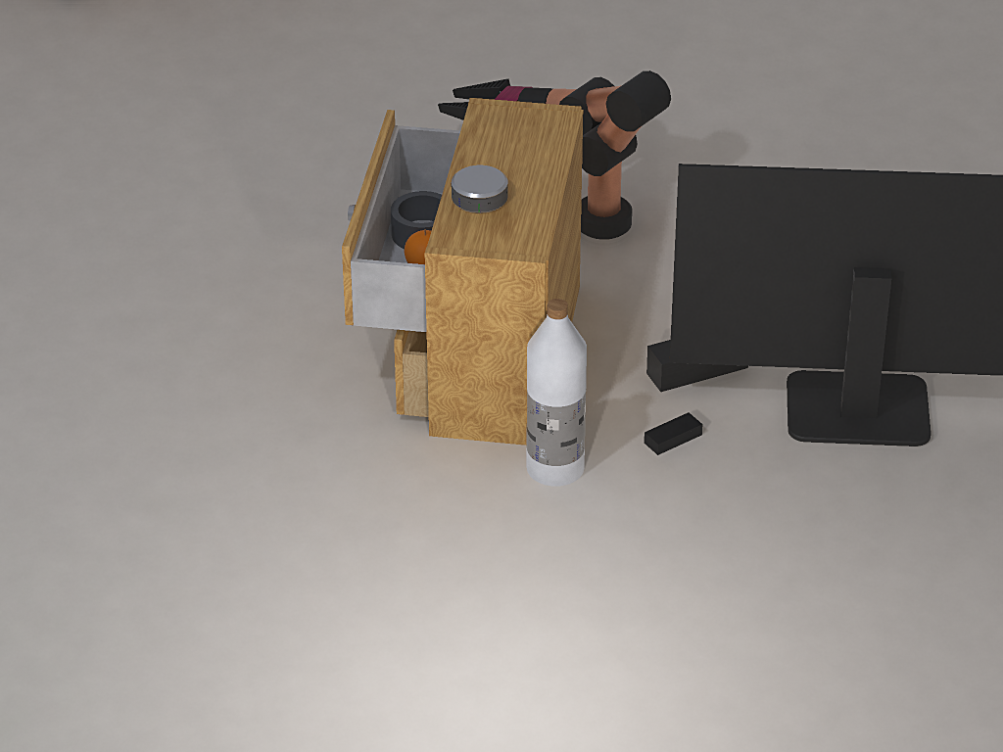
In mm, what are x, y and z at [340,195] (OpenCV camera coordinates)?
(-279, -313, 4759)

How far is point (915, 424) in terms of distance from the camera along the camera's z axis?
4.25 metres

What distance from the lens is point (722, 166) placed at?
13.210 feet

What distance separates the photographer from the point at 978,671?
384.5 cm

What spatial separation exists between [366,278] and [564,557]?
0.51m

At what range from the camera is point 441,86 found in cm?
503.1

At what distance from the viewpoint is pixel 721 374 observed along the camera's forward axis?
171.81 inches

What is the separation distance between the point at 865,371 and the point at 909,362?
0.241 ft

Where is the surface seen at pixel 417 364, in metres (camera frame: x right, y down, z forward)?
(-0.128, -0.017, 4.198)

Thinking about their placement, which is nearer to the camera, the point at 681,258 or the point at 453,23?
the point at 681,258

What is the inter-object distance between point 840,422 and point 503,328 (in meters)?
0.56

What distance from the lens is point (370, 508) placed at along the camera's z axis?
411.7 cm

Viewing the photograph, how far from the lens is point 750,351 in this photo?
4232mm

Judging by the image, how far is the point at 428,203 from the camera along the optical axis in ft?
14.30

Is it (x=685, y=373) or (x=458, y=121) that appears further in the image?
(x=458, y=121)

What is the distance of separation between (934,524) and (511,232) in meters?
0.77
